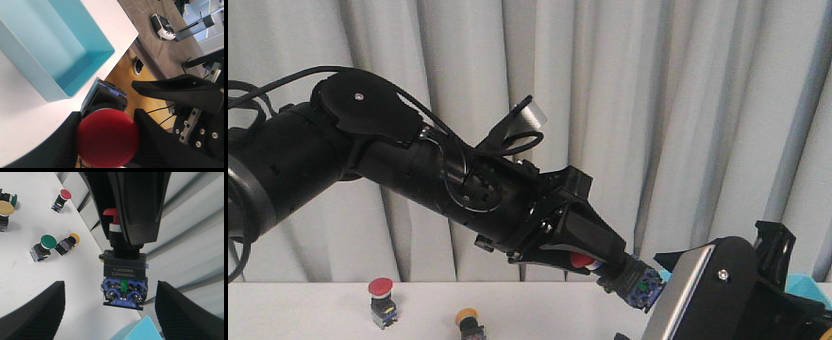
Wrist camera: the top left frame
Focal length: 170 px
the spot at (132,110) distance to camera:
169.4 centimeters
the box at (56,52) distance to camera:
51.4 centimeters
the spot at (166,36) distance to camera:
102.3 centimeters
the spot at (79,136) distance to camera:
9.5 centimeters
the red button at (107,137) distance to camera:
9.3 centimeters
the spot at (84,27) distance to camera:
54.9 centimeters
